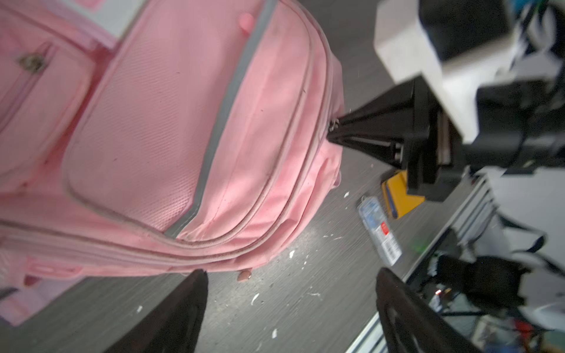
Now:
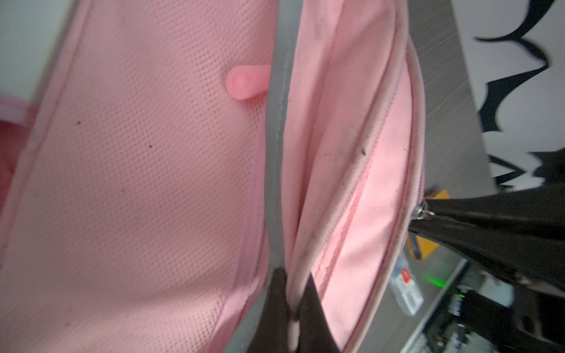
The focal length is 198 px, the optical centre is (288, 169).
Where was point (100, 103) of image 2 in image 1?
[185, 46]
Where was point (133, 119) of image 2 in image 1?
[201, 54]
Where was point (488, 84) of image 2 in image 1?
hidden
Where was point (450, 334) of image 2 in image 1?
[430, 293]
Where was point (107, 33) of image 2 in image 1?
[191, 14]
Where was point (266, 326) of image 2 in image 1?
on the gripper
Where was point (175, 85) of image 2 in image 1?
[222, 39]
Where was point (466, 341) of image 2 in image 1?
[443, 305]
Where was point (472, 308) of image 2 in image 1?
[443, 268]
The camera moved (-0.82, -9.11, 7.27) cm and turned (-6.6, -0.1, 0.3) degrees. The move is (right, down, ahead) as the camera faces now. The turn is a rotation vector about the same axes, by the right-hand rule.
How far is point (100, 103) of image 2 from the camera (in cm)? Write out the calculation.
Same point in image 1: (185, 46)
Lens distortion: small, but non-square pixels can throw off triangulation
Estimated depth ≈ 8.5 cm
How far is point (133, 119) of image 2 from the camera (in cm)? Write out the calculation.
Same point in image 1: (201, 54)
Lens distortion: small, but non-square pixels can throw off triangulation
Estimated depth ≈ 8.7 cm
